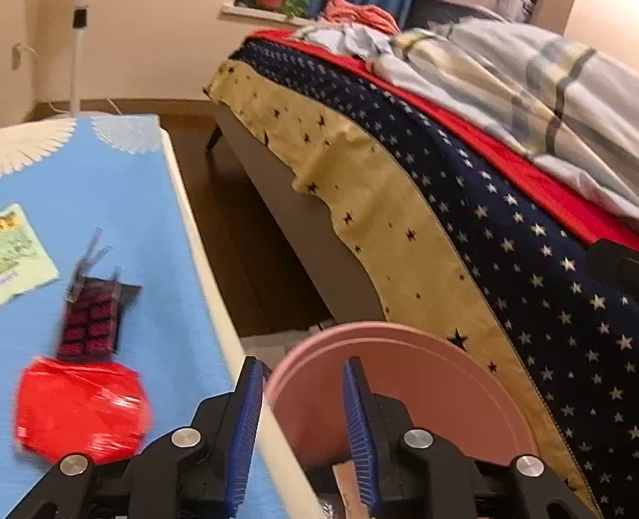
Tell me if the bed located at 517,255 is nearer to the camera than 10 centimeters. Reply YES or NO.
NO
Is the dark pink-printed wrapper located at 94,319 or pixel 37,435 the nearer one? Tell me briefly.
Pixel 37,435 is closer to the camera.
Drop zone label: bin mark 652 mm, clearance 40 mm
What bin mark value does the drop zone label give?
652 mm
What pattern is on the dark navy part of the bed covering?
It has a pattern of small light-coloured stars.
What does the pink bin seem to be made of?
It seems to be made of plastic.
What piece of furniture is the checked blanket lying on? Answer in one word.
Bed
